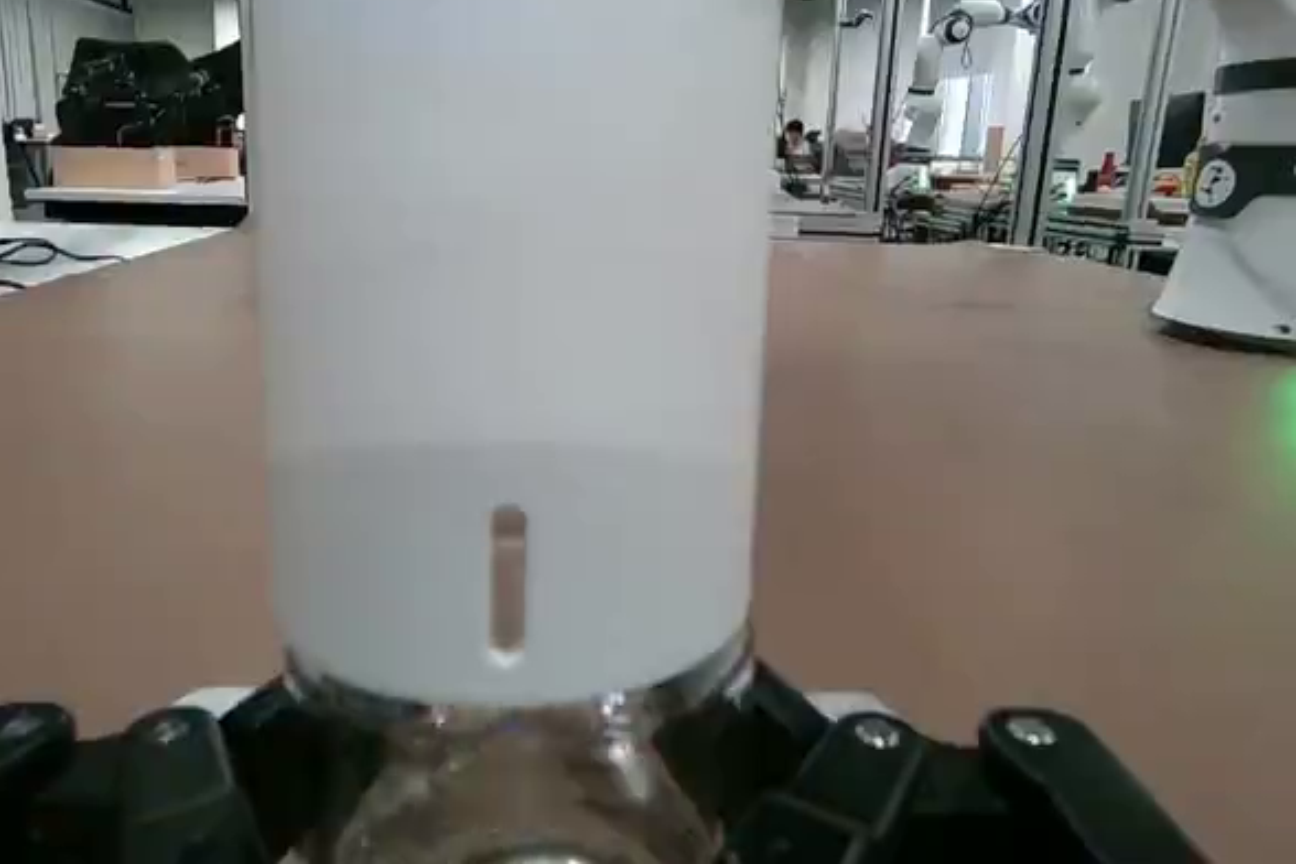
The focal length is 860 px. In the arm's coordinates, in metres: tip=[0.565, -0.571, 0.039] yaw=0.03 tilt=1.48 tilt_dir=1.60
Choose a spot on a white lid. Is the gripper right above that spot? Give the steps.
White lid: pixel (512, 245)
Where the gripper would land: (546, 841)
Gap right in the picture ≈ -0.002 m
Gap up in the picture ≈ -0.051 m (as if seen from straight overhead; perspective puts the point's pixel above the landing spot)
Picture right, in the arm's axes = (cos(yaw), sin(yaw)) = (cos(0.03), sin(0.03)) = (1.000, 0.030)
Picture up, in the arm's axes = (-sin(yaw), cos(yaw)) = (-0.030, 1.000)
Move = gap right · picture right + gap up · picture up = -0.002 · (1.000, 0.030) + (-0.051) · (-0.030, 1.000) = (0.000, -0.051) m
Target = tip + move = (0.565, -0.571) + (0.000, -0.051) = (0.565, -0.622) m
Distance to move = √(0.000² + (-0.051)²) = 0.051 m
Lined up (within 0.02 m)? 0.051 ≥ 0.02, so no
